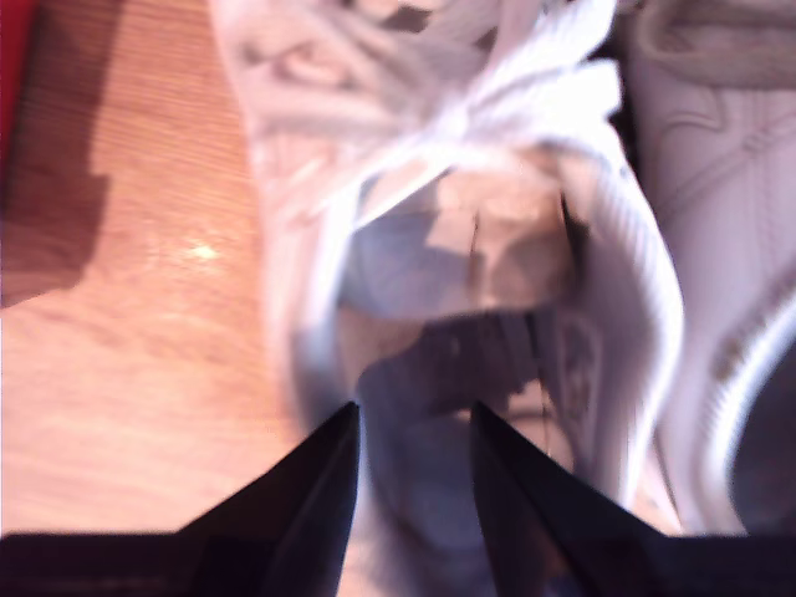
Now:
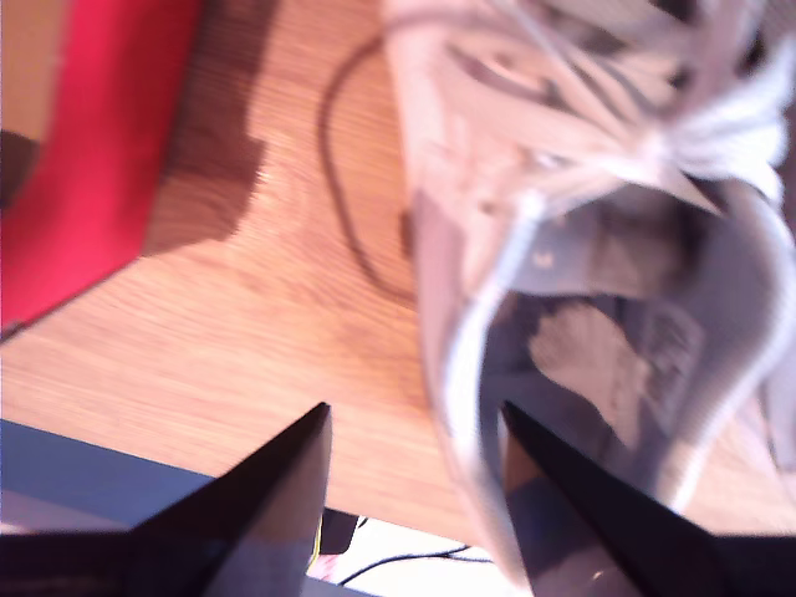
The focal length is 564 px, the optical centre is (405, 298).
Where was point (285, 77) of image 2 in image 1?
[128, 108]
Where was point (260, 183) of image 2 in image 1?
[107, 224]
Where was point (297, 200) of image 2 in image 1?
[151, 242]
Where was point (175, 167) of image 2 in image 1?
[12, 210]
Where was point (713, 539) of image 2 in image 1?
on the gripper
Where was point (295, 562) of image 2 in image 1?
on the gripper
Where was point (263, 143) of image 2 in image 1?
[107, 180]
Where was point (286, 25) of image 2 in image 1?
[126, 53]
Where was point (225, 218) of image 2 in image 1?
[70, 264]
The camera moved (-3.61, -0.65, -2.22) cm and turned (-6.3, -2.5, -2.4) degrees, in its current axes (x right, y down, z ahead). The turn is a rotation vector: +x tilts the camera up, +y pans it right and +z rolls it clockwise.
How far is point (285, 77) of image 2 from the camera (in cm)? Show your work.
In image 1: (128, 108)
Lens distortion: small
With the camera's turn undone = (128, 108) rotated by (6.3, 2.5, 2.4) degrees = (156, 29)
Shift in x = 156 − 285 = -129 px
Pixels from centre = 156 − 405 = -249 px
Depth = (focal length × move right − pixels from centre × move ahead) / shift = (564 × (-3.61) − (-249) × (-2.22)) / (-129) = (-2036.04 − 552.78) / (-129) = -2588.82 / (-129) = 20.1 cm
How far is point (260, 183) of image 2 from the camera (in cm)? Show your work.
In image 1: (107, 224)
Lens distortion: small
With the camera's turn undone = (107, 224) rotated by (6.3, 2.5, 2.4) degrees = (136, 150)
Shift in x = 136 − 260 = -124 px
Pixels from centre = 136 − 405 = -269 px
Depth = (focal length × move right − pixels from centre × move ahead) / shift = (564 × (-3.61) − (-269) × (-2.22)) / (-124) = (-2036.04 − 597.18) / (-124) = -2633.22 / (-124) = 21.2 cm
